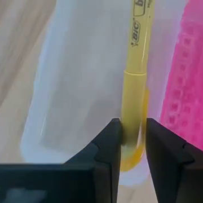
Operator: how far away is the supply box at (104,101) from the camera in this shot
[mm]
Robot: Maybe 215 millimeters.
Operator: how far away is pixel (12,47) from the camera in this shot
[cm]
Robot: The camera is 21.9 centimeters from pixel (12,47).
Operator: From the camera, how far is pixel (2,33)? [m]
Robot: Around 0.219 meters.
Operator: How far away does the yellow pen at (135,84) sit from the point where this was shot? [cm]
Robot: Maybe 9.0 centimeters.
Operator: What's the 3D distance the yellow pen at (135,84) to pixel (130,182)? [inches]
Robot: About 6.5 inches apart.
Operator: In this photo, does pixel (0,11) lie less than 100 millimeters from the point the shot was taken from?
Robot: No.
